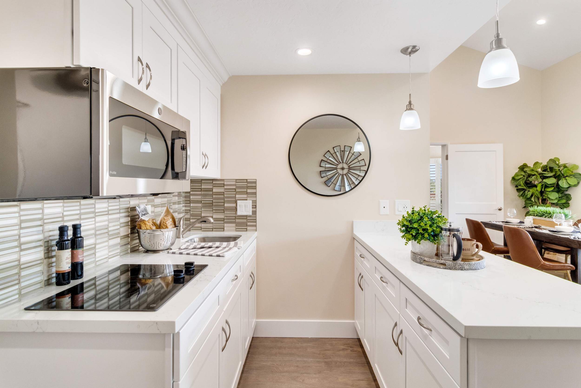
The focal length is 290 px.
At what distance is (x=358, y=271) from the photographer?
93.8 inches

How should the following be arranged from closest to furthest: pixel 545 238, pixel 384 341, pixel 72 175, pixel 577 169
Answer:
1. pixel 72 175
2. pixel 384 341
3. pixel 545 238
4. pixel 577 169

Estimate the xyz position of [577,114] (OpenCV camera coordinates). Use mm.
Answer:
(4340, -1196, 4344)

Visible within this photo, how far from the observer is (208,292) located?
1153mm

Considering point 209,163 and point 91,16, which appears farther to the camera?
point 209,163

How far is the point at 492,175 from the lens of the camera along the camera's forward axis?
4.62 meters

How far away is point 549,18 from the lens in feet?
12.2

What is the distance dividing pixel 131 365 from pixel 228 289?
66 centimetres

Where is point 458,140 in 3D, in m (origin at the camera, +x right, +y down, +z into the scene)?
(2.78, -0.88, 4.75)

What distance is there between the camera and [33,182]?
86cm

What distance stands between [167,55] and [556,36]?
529 cm

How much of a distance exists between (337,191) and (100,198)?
178cm

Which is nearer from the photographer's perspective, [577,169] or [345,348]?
[345,348]

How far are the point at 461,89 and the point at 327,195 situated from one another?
3.76 metres

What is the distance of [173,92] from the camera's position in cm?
161

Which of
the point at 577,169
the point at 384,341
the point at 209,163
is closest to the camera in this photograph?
the point at 384,341

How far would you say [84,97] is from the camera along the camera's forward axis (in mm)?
876

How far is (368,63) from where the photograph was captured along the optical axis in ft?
7.75

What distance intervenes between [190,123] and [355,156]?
143cm

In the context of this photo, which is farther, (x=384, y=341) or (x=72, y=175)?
(x=384, y=341)

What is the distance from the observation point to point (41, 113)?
867 mm

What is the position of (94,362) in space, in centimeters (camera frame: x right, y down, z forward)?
(-61, 52, 89)

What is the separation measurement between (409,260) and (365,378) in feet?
3.31
